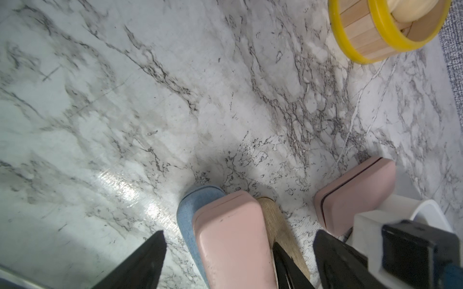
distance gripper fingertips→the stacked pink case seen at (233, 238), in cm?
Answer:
About 6.5 cm.
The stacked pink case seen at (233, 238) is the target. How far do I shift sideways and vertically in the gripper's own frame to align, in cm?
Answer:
Left 0.3 cm / down 5.3 cm.
